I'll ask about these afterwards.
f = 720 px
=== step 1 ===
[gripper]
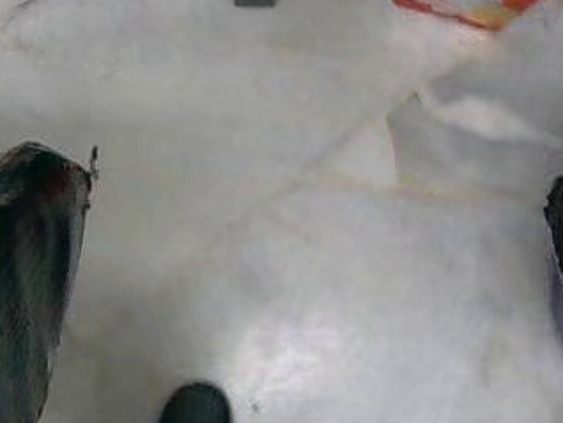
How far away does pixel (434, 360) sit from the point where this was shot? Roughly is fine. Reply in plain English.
From the lens, pixel (434, 360) is about 68 cm away.
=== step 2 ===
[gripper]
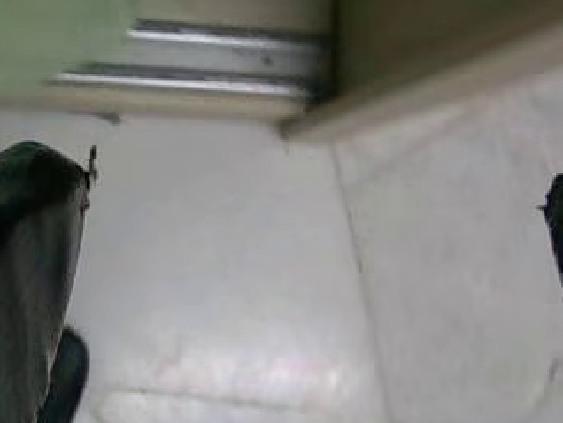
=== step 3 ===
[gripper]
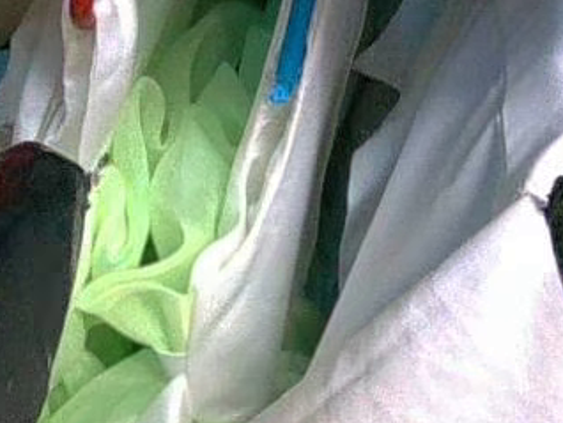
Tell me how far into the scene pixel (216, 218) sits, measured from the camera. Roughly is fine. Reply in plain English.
Looking through the camera, pixel (216, 218) is about 27 cm away.
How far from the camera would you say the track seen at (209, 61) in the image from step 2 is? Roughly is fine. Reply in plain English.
The distance from the camera to the track seen at (209, 61) in the image from step 2 is 56 cm.
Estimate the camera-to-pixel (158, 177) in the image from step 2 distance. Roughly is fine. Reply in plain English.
The depth of pixel (158, 177) in the image from step 2 is 64 cm.
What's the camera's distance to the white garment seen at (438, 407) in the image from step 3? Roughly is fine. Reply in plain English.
The white garment seen at (438, 407) in the image from step 3 has a depth from the camera of 18 cm.
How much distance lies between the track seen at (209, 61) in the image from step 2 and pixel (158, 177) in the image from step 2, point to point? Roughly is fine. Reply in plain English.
A string stretched from the track seen at (209, 61) in the image from step 2 to pixel (158, 177) in the image from step 2 would measure 13 cm.
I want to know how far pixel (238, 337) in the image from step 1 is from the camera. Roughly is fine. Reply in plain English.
The estimated depth of pixel (238, 337) in the image from step 1 from the camera is 66 cm.
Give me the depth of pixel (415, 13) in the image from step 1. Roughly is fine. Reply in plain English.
Along the camera's viewing axis, pixel (415, 13) in the image from step 1 is 67 cm out.
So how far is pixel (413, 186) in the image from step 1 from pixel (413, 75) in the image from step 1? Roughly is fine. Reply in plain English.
The distance separating pixel (413, 186) in the image from step 1 and pixel (413, 75) in the image from step 1 is roughly 11 cm.
